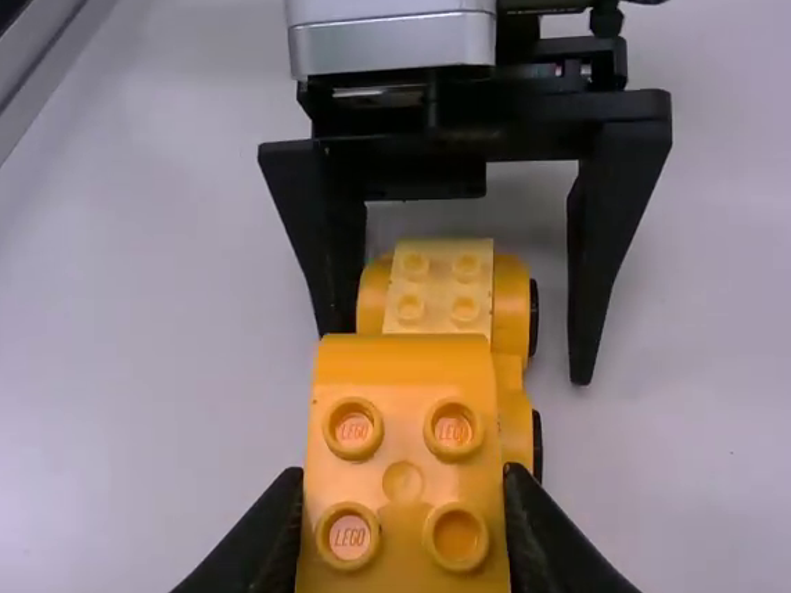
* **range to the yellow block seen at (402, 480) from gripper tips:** 1.2 centimetres
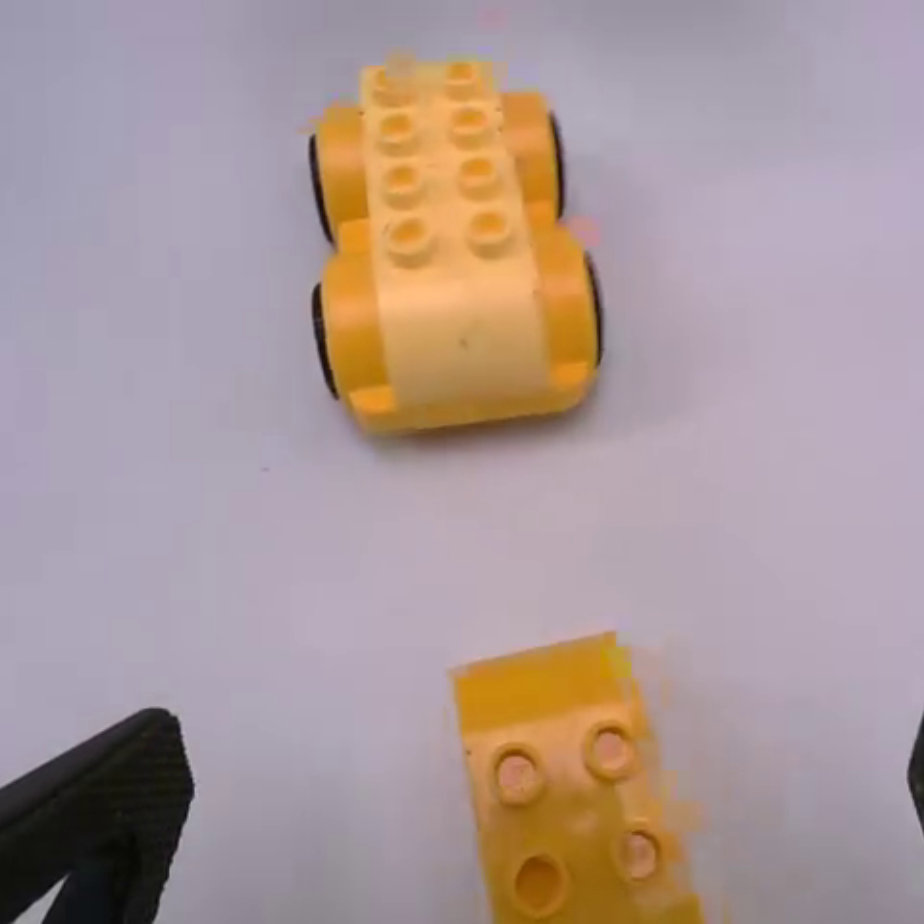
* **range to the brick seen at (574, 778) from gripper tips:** 2.5 centimetres
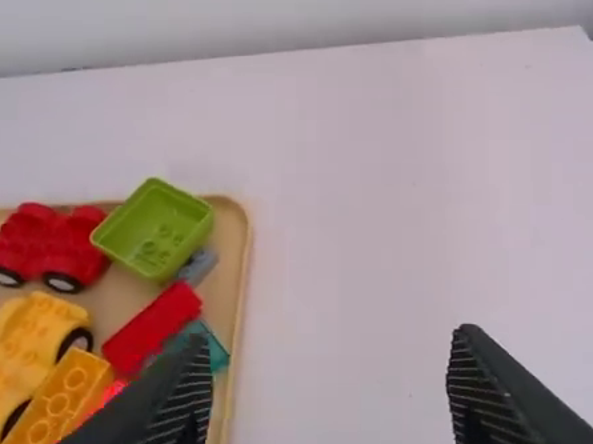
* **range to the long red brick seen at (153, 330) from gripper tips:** 26.1 centimetres
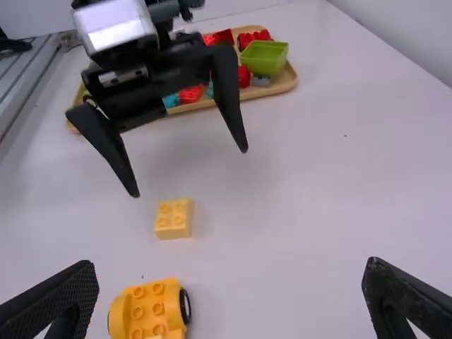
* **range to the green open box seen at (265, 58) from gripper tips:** 43.1 centimetres
